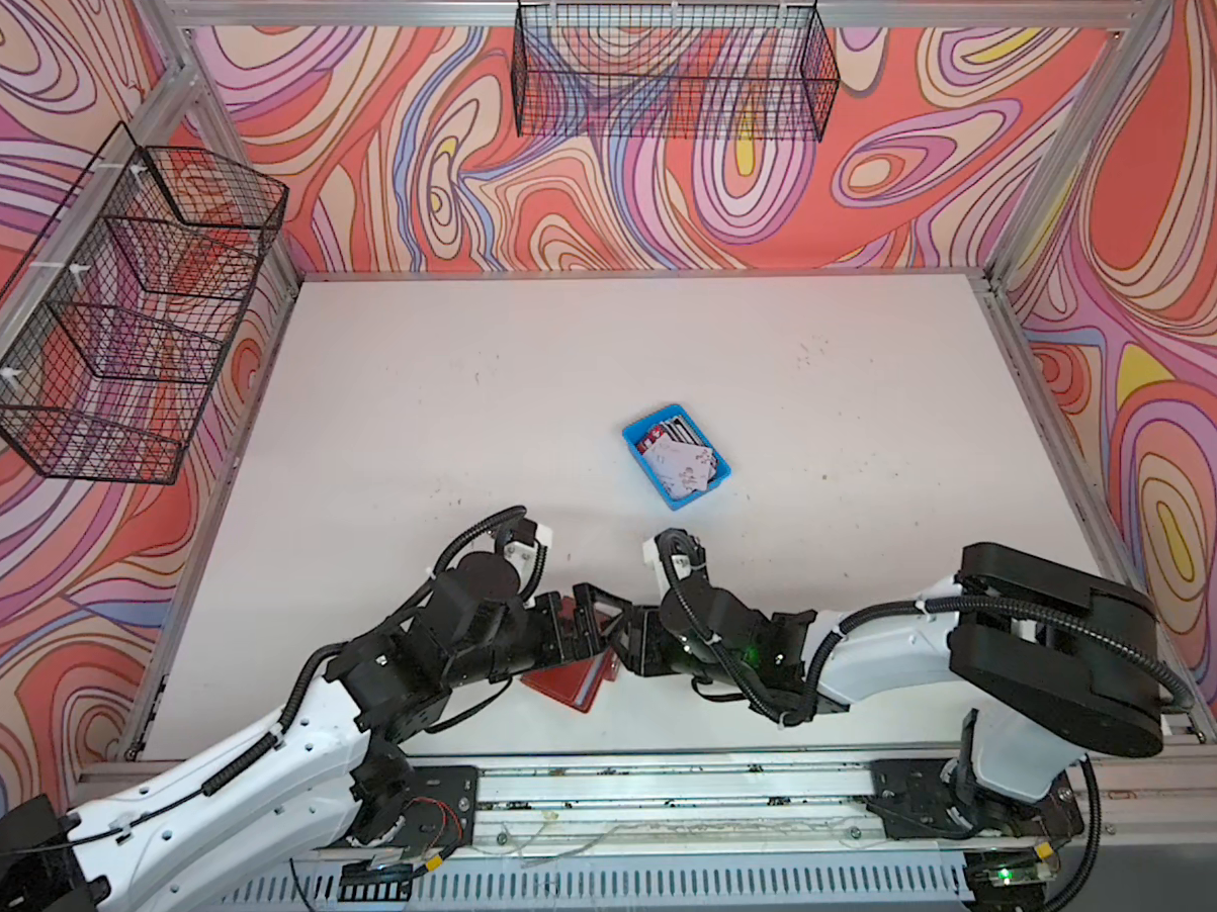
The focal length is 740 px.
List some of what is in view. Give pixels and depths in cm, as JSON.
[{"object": "blue plastic tray", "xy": [633, 435], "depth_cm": 100.8}, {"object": "stack of cards in tray", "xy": [674, 435], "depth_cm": 99.3}, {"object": "aluminium base rail", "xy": [591, 837], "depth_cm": 73.4}, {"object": "white VIP card", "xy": [686, 468], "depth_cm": 95.5}]
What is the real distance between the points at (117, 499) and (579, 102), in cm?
76.1
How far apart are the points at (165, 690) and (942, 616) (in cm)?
81.8
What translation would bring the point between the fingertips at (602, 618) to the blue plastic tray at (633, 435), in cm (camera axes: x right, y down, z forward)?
3.8, -16.7, 22.5
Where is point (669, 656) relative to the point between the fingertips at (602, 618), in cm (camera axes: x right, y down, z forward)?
6.8, 2.6, -3.6
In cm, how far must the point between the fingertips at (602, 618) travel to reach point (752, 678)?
18.4
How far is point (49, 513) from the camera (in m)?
0.741
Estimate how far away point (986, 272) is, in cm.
128.5
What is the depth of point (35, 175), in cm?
72.8
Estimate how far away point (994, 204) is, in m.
1.196
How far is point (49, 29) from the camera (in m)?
0.748
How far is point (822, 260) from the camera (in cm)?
127.4
